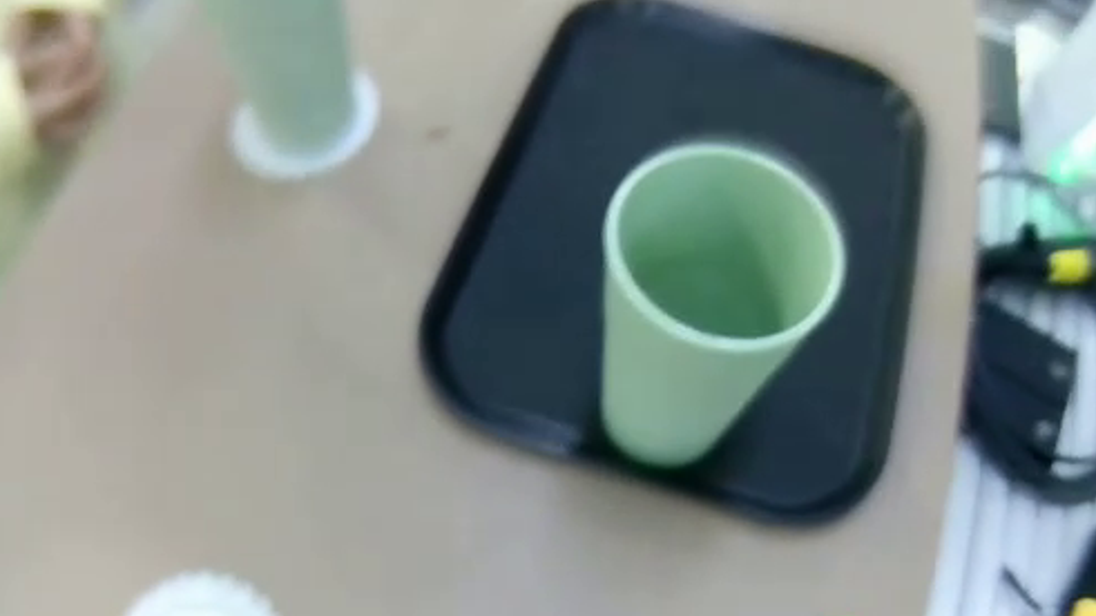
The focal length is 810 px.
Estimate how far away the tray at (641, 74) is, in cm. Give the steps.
Actual span: about 26.2 cm
Edges: (481, 190), (907, 316)
Span in pixels = sqrt((907 - 481)^2 + (316 - 190)^2) = 444 px
Depth = focal length * actual span / span in pixels = 810 * 26.2 / 444 = 47.8 cm
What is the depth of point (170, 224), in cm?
47.6
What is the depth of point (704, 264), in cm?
35.6
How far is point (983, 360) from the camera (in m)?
0.584
